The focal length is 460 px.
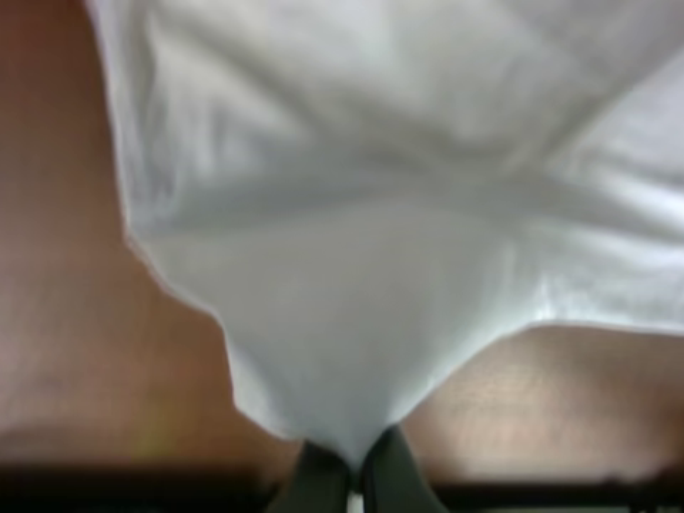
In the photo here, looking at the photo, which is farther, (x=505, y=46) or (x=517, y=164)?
(x=517, y=164)

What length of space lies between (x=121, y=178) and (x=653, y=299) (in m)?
0.33

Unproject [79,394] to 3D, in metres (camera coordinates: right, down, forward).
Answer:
(-0.149, 0.078, 0.268)

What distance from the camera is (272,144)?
0.24m

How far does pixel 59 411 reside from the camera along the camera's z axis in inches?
10.58

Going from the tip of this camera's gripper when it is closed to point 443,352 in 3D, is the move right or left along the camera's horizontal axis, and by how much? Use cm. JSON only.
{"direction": "right", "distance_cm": 6.0}

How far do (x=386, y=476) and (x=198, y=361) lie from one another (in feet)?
0.75

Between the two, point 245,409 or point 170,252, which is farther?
point 245,409

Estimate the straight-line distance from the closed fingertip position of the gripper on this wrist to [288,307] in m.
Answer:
0.17

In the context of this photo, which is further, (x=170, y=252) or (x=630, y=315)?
(x=630, y=315)

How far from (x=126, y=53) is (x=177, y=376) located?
0.17m

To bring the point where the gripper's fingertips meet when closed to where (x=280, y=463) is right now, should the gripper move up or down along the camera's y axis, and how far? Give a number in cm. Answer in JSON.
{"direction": "down", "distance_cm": 9.9}

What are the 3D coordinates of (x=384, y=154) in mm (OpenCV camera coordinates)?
(23, -56, 253)

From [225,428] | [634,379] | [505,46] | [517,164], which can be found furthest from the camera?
[634,379]

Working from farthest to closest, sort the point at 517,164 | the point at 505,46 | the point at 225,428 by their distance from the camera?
the point at 225,428
the point at 517,164
the point at 505,46

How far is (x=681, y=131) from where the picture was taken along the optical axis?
26.8cm

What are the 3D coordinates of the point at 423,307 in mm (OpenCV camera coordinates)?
(50, 30, 277)

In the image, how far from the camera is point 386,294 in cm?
27.1

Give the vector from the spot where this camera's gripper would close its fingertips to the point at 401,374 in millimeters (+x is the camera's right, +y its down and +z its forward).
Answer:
(33, 38, 189)

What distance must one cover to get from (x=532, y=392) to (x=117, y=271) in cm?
26.8

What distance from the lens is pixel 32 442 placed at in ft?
0.89

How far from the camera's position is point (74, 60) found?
8.66 inches

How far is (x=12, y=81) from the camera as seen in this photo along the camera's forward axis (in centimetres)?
22.0

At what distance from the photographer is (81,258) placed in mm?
246

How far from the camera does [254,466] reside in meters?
0.30

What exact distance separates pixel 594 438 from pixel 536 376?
0.08 metres

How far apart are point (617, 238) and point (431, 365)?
0.460 feet
